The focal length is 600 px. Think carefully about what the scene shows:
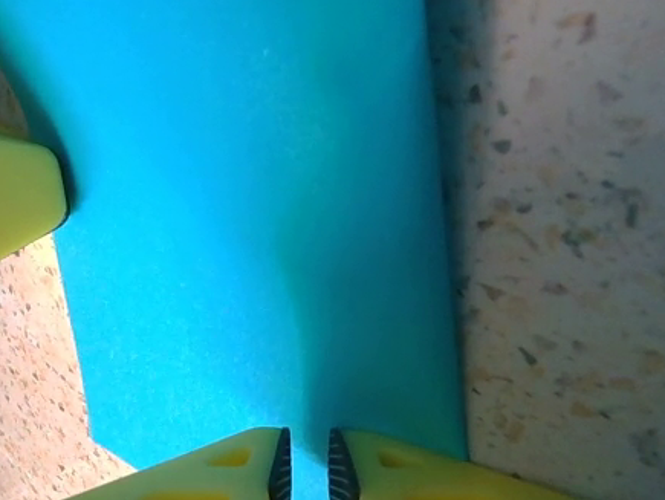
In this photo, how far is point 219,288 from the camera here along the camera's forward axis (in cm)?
9.5

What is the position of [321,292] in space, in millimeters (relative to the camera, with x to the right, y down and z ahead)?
(-2, 6, 81)

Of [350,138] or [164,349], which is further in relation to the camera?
[164,349]

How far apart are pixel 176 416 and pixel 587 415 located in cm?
8.1

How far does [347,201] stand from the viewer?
0.235 feet

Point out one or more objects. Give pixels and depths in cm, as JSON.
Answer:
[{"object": "paper", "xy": [240, 136], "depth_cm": 7.9}]

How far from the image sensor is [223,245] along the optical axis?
90 millimetres

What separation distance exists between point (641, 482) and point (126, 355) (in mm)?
96

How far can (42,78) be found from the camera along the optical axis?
10.4 centimetres

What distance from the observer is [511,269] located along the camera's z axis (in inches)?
2.56

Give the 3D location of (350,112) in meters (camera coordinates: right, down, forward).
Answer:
(0.002, -0.015, 0.066)

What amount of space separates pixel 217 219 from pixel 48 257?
65mm

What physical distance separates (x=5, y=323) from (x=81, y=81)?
0.10 metres

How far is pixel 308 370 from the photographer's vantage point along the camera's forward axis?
8.9 centimetres

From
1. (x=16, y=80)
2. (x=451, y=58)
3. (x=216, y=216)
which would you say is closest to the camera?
(x=451, y=58)

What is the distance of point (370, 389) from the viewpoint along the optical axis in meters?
0.08

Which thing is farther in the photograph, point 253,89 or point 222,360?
point 222,360

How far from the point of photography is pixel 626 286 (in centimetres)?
5.8
